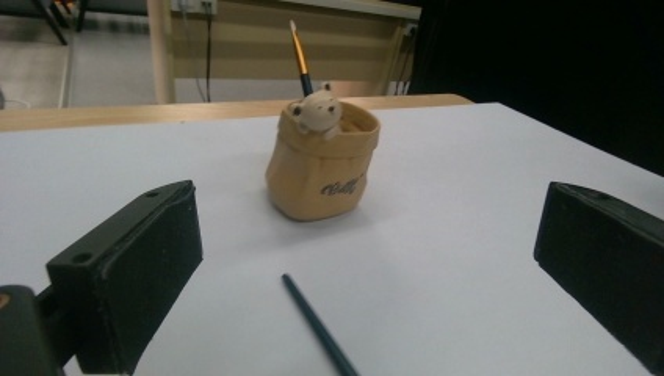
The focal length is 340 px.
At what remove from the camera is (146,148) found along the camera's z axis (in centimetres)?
31.6

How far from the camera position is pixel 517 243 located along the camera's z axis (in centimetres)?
29.9

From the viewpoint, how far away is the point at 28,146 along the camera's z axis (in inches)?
11.32

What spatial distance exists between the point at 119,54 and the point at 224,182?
3003mm

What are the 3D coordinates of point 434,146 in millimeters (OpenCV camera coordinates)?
(134, -55, 445)

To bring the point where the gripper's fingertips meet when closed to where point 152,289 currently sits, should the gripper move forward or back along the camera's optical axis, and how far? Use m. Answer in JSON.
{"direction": "back", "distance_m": 0.043}

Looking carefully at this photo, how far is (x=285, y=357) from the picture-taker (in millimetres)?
176

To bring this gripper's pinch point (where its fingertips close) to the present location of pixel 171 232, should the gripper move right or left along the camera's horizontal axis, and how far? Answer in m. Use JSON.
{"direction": "left", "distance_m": 0.047}

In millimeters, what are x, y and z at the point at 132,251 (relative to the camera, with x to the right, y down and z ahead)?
(-38, 12, 64)

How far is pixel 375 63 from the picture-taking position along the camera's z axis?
192.0 cm

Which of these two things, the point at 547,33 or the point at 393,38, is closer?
the point at 547,33

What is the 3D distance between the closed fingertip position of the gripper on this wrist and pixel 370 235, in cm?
16.2

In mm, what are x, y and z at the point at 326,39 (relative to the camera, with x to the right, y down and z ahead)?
(-28, -745, 1703)

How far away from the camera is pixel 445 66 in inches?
58.16

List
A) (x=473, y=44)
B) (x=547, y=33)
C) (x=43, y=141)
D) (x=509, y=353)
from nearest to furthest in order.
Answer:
(x=509, y=353)
(x=43, y=141)
(x=547, y=33)
(x=473, y=44)

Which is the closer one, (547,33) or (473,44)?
(547,33)

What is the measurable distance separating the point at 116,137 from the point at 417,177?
0.303 meters

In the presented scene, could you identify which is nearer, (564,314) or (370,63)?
(564,314)

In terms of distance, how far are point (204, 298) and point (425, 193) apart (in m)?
0.228

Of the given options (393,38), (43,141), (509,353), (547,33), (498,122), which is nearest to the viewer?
(509,353)

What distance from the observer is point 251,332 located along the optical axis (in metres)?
0.185

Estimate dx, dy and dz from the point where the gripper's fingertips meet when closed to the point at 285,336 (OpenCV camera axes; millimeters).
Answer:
(-35, 74, 73)

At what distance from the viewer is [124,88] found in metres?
2.131

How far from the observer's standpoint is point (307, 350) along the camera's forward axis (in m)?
0.182

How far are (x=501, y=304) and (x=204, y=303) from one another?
0.643 ft

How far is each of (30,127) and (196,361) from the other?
1.099 ft

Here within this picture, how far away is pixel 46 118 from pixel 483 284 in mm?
463
